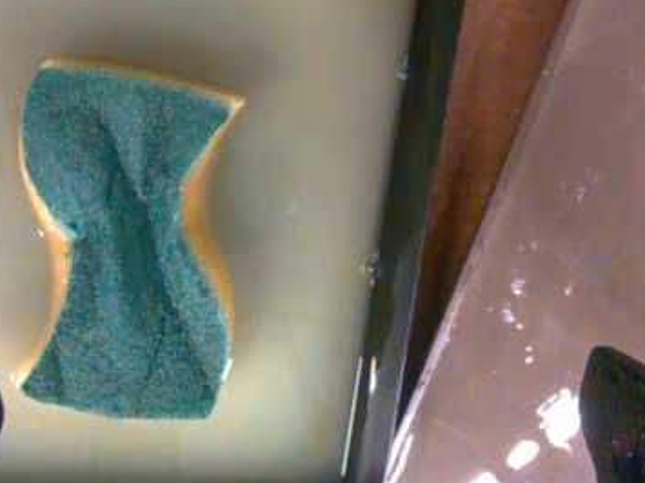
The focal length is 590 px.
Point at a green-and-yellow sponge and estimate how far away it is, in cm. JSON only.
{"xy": [126, 236], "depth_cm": 19.2}
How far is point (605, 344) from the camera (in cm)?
26.8
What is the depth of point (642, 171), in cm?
26.1
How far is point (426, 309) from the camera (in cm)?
25.0
